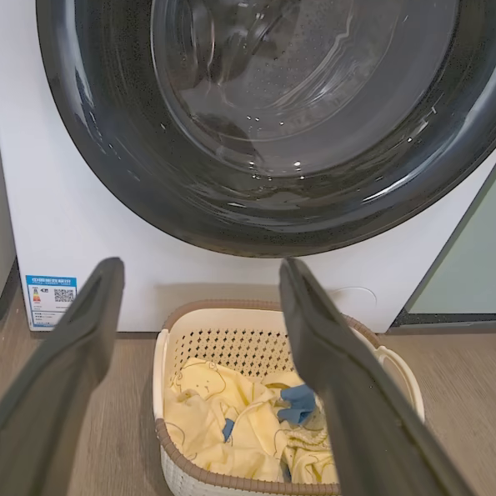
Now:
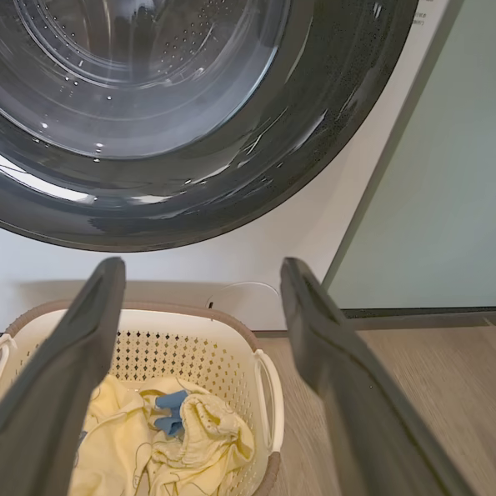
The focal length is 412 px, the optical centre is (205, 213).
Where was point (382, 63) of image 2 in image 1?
out of view
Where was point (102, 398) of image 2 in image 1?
[229, 391]
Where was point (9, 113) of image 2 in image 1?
[191, 137]
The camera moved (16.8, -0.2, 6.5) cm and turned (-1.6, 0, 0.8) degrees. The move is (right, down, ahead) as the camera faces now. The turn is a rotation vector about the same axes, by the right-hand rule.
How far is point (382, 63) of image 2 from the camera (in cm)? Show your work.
Same point in image 1: out of view, so can't triangulate
Depth ≈ 34.0 cm
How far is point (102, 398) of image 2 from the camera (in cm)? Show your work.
Same point in image 1: (229, 391)
Lens distortion: small
Without the rotation = (229, 391) rotated by (1.6, 0, -0.8) degrees = (231, 377)
Parallax in x = 231 - 102 = 129 px
Pixels from centre = 231 - 205 = 26 px
Depth = (focal length * move right - pixels from centre * move ahead) / parallax = (412 * 16.8 - 26 * 6.5) / 129 = (6921.6 - 169) / 129 = 6752.6 / 129 = 52.3 cm
